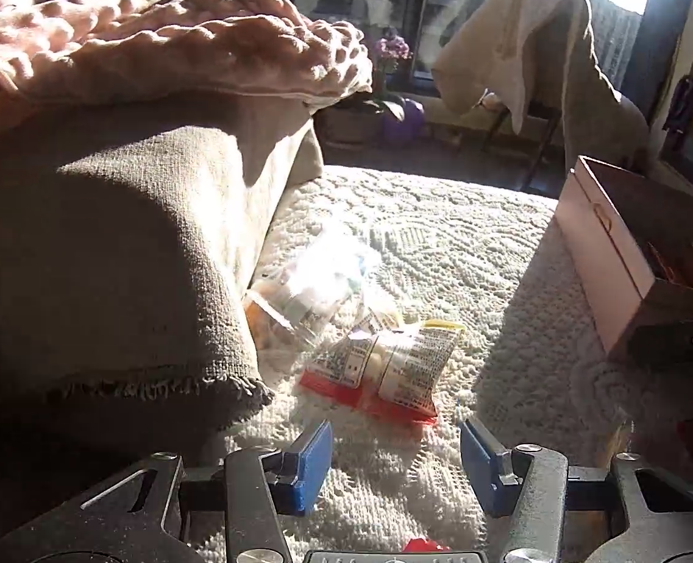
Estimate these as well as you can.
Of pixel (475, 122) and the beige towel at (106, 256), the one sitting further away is pixel (475, 122).
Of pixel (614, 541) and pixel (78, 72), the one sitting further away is pixel (78, 72).
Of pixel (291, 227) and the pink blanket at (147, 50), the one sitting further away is pixel (291, 227).
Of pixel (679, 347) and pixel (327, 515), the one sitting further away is pixel (679, 347).
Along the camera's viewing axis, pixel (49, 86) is 15.3 centimetres out.
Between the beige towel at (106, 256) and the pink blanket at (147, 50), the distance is 10.0 centimetres.
